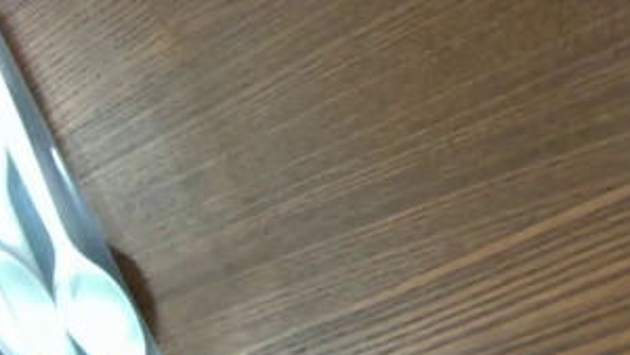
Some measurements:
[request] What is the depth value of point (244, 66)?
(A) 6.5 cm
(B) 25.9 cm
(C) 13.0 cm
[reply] B
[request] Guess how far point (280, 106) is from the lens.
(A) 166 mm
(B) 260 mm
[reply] B
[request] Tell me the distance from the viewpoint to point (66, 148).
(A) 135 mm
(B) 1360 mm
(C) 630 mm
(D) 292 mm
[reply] D
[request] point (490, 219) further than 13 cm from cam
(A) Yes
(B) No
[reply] A
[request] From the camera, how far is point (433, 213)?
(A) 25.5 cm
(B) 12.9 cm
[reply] A
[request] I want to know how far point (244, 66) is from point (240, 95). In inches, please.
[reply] 0.5 in
